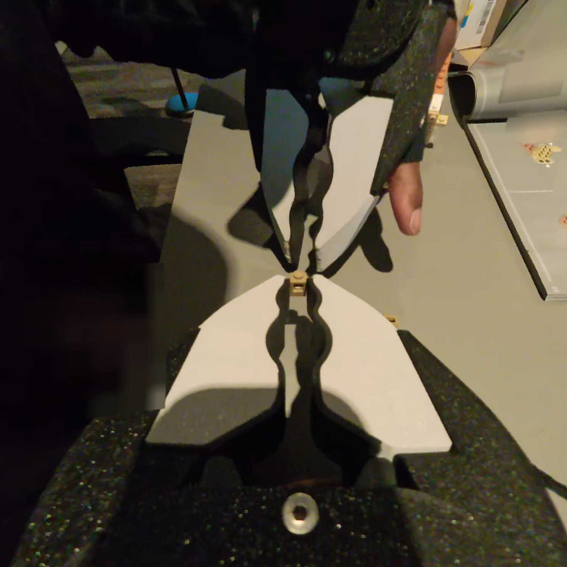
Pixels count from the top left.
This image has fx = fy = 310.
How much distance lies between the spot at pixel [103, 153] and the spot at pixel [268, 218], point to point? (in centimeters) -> 31.3
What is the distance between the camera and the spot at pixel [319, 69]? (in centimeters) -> 15.0
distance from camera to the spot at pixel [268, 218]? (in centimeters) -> 24.1
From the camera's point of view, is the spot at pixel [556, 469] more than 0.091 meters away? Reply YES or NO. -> YES
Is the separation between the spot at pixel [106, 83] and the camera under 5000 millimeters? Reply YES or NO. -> YES
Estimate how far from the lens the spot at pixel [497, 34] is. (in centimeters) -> 36.7
